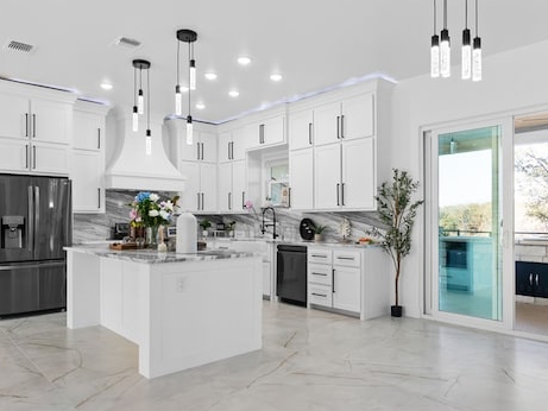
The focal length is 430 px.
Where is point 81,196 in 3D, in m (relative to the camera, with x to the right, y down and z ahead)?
(-2.59, -0.12, 5.94)

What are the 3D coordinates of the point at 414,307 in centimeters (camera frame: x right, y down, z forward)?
(164, 119, 497)

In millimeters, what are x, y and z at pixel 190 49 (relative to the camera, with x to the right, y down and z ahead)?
(-783, -1476, 4181)

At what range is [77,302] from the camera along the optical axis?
449 cm

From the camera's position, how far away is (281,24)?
366 centimetres

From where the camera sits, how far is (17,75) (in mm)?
4933

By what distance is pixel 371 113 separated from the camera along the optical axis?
5.08 metres

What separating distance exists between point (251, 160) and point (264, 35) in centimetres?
325

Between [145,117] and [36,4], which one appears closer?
[36,4]

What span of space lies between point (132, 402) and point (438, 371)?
215cm

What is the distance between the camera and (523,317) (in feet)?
15.8

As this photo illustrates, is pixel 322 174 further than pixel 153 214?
Yes

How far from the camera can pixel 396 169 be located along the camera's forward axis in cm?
515

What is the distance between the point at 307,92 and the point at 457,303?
3128 millimetres

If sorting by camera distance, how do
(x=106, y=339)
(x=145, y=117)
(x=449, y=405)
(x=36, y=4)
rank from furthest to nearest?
1. (x=145, y=117)
2. (x=106, y=339)
3. (x=36, y=4)
4. (x=449, y=405)

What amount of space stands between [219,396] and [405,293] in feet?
9.94

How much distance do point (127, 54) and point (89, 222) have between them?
117 inches

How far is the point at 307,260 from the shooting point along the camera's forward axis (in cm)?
552

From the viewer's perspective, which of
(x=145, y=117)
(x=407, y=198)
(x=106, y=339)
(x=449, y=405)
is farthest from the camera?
(x=145, y=117)

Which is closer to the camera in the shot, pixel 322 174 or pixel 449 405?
pixel 449 405

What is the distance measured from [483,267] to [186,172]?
4.66 metres

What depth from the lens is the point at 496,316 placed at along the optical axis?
4.35 meters

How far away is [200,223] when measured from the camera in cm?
745
